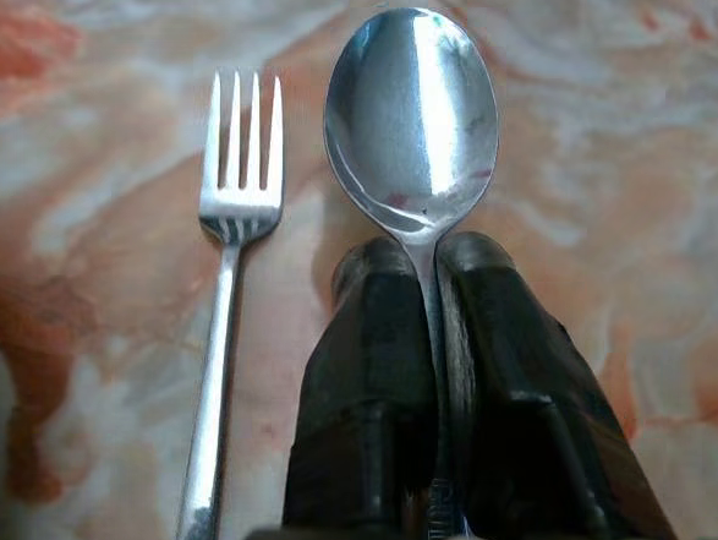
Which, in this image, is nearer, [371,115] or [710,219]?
[371,115]

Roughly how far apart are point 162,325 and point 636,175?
0.532 ft

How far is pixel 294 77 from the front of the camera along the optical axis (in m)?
0.18

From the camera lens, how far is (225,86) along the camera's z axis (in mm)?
173

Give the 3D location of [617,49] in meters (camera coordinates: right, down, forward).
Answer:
(0.115, -0.098, 0.219)

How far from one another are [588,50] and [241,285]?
18.7cm

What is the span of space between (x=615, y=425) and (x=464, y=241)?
44mm

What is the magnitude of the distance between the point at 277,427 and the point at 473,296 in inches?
2.43

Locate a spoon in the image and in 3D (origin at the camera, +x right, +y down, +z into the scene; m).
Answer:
(414, 109), at (0.012, -0.036, 0.111)

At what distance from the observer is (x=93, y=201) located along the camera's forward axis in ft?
0.46

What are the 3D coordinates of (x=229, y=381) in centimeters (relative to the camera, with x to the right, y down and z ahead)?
(-3.0, 2.6, 11.6)

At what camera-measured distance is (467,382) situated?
0.07m

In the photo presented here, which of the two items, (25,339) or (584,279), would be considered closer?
(25,339)

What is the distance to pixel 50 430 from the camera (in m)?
0.11

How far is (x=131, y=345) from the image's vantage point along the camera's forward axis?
0.390ft

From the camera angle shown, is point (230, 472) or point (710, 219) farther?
point (710, 219)

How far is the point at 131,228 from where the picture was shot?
0.14 m

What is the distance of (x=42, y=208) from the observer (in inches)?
5.39

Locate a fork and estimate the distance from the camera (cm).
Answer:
(230,276), 12.7 cm
